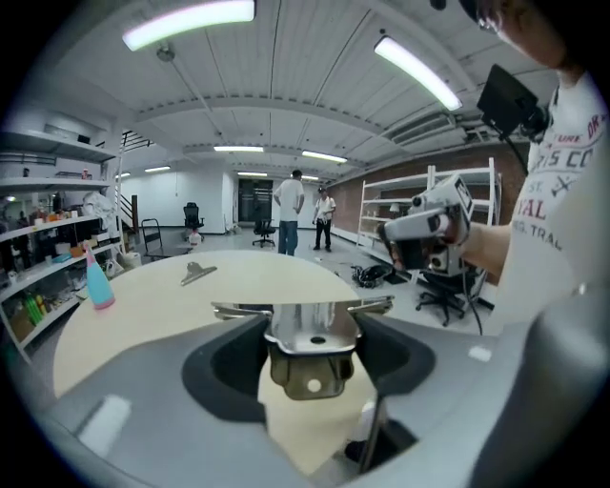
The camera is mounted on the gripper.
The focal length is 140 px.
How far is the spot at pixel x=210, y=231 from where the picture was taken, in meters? 4.707 meters
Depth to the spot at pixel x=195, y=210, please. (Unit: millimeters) 3806 millimeters
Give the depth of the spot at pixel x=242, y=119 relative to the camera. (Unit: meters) 2.304 meters
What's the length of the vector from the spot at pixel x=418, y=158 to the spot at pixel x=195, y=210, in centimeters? 631.1 centimeters
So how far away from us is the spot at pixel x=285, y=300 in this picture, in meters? 0.421 meters
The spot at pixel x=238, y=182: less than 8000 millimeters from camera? yes
